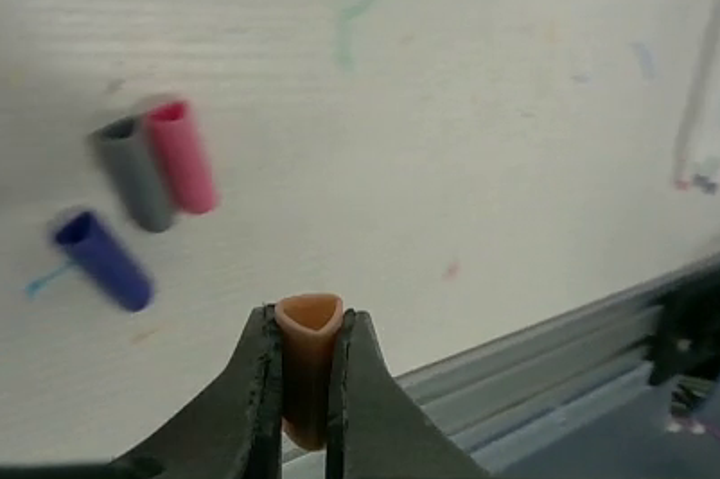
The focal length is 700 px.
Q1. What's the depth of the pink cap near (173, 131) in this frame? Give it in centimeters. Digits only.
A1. 17.9

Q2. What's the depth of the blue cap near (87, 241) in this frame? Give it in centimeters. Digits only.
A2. 17.7

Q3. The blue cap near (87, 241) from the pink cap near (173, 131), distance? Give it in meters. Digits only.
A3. 0.035

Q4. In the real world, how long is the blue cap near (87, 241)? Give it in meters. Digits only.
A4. 0.032

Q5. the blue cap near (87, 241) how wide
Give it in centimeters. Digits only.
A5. 1.1

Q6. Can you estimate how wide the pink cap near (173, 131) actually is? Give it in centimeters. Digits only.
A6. 1.1

